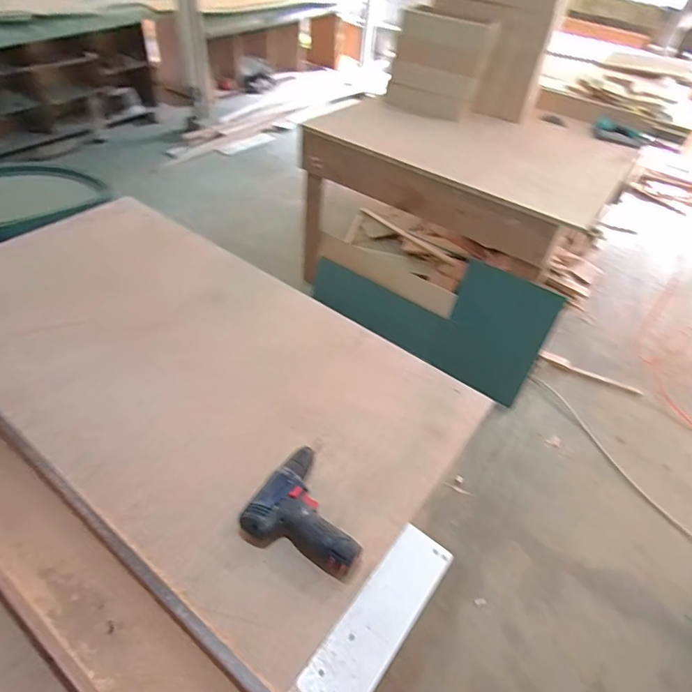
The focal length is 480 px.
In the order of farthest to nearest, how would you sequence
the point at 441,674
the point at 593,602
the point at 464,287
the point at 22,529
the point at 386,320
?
the point at 386,320 > the point at 464,287 > the point at 593,602 > the point at 441,674 > the point at 22,529

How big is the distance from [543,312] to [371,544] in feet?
4.492

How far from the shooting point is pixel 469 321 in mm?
2056

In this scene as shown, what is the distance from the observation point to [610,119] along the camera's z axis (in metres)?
2.202

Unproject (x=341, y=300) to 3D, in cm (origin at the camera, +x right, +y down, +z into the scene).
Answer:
(-2.2, -22.2, 235.3)

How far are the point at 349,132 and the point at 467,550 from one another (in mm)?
1768

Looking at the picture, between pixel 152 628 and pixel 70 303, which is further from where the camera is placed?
pixel 70 303

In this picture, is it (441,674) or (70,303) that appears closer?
(70,303)

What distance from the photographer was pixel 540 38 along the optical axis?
1.920 m

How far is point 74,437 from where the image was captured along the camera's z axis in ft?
2.817

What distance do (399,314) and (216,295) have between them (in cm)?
117.8

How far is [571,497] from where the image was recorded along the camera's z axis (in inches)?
69.13

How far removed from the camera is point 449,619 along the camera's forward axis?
4.693 feet

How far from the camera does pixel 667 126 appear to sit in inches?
90.98

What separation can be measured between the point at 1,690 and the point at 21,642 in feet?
0.172

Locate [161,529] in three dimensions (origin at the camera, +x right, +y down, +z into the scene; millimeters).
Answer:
(-289, 288, 760)

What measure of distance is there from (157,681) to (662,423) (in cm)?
214.8

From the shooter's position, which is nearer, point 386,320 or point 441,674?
point 441,674

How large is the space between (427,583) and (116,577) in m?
0.445

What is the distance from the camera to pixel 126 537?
72.2 centimetres

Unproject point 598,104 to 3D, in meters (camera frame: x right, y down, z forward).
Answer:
(1.144, -1.093, 2.194)

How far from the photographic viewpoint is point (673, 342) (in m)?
2.322

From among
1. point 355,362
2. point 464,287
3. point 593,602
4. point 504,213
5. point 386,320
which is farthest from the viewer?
point 386,320
